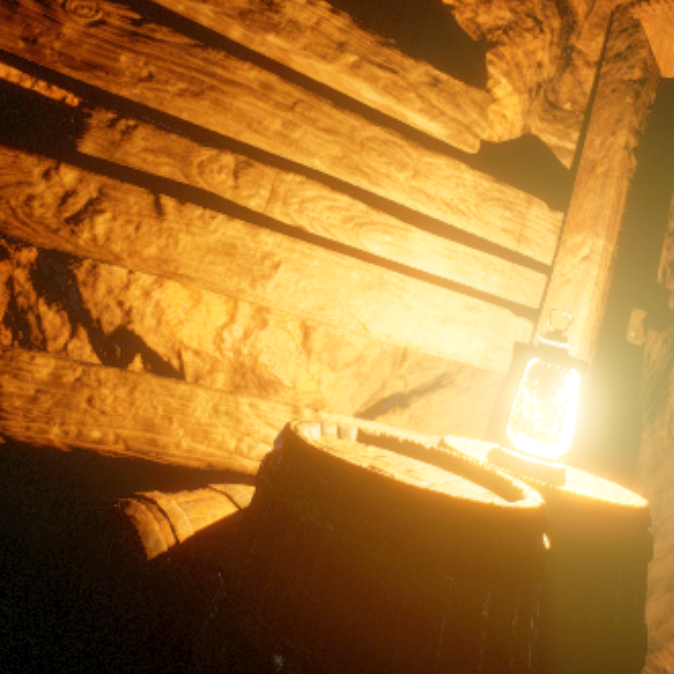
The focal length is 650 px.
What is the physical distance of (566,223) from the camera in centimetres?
258

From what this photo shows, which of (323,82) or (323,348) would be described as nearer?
(323,82)

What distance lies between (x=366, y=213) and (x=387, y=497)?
1253mm

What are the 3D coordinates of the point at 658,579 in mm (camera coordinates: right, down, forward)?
(1955, 1422, 4168)

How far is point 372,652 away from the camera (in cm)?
124

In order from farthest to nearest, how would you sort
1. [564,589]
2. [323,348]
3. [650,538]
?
[323,348] > [650,538] > [564,589]

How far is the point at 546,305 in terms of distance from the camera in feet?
8.50

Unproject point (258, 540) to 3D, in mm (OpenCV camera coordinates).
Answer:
(-151, 389, 1400)

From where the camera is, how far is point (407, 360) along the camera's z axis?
3.15 m

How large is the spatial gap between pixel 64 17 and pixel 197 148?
0.51 m

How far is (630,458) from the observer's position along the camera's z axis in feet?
13.2

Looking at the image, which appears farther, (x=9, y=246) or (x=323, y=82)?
(x=9, y=246)

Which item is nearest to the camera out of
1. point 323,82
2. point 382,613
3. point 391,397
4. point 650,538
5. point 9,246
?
point 382,613

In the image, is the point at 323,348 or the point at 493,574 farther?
the point at 323,348

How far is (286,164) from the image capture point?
2.40 m

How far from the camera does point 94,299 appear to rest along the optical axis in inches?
94.2

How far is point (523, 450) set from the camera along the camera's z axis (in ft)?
6.56

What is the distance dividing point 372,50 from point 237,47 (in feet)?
1.56

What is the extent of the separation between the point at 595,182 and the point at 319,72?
1.19 metres

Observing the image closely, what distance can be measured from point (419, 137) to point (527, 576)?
1.75 meters

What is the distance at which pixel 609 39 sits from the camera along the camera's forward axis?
257 cm

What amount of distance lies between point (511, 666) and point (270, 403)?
43.8 inches

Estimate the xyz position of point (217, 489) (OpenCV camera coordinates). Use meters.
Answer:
(-0.36, 0.45, 2.15)
